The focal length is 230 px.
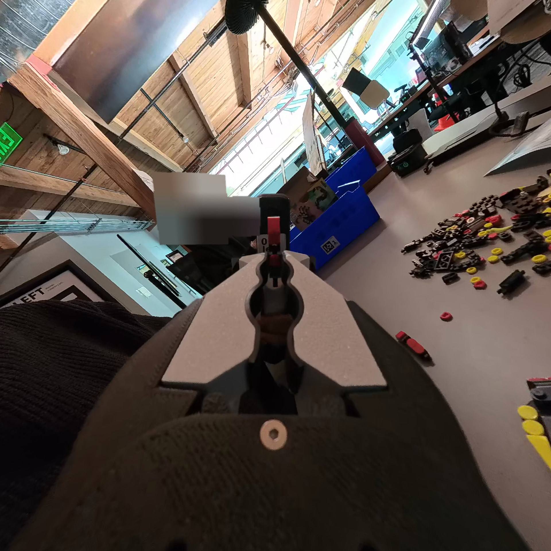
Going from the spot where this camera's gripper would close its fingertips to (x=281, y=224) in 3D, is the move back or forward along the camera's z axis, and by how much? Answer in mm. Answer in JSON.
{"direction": "forward", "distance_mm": 146}

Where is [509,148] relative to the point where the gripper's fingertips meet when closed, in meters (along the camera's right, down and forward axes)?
(0.377, -0.190, 0.220)

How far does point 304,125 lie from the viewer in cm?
145.7

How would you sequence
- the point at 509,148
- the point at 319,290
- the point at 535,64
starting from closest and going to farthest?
the point at 319,290 → the point at 509,148 → the point at 535,64

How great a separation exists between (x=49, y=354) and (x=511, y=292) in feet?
1.500

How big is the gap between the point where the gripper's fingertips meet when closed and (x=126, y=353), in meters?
0.297

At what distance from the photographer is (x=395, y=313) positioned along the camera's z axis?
275 mm

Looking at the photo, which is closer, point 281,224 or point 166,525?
point 166,525

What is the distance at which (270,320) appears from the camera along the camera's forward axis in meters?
0.260

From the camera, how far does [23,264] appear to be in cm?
353.1

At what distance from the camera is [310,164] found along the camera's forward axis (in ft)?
4.861

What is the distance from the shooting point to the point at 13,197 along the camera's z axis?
3.178 metres

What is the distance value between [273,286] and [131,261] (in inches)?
210.69

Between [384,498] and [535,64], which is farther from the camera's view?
[535,64]

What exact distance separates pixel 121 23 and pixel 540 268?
2935 mm

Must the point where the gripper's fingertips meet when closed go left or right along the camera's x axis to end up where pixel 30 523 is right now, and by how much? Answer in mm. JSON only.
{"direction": "left", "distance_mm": 44}

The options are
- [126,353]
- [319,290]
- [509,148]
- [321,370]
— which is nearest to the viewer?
[321,370]

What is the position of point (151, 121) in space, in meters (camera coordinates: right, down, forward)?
(-2.163, -2.672, 4.019)

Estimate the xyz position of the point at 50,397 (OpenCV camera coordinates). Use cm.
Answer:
(-20.6, 11.1, 21.2)

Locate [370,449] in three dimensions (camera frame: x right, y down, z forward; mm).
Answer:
(20, 36, 48)

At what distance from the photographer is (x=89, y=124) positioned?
1.812m

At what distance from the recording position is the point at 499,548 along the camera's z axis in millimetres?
39

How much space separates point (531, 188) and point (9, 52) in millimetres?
2558

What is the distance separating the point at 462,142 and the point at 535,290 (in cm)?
46.0

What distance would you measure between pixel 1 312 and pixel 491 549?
0.440 meters

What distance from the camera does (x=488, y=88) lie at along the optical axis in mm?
1803
